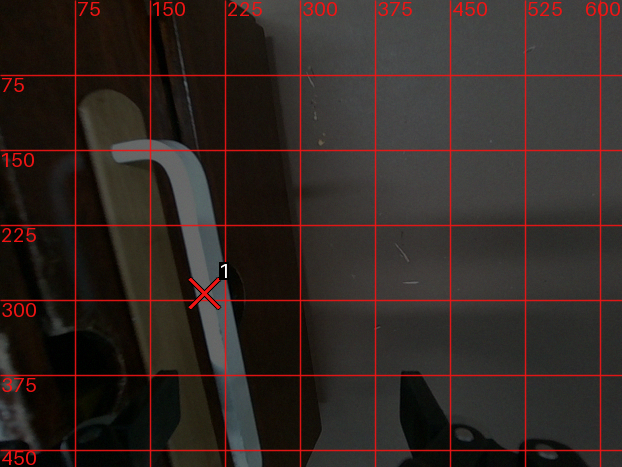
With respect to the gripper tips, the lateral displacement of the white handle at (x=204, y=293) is 3.3 centimetres to the left.
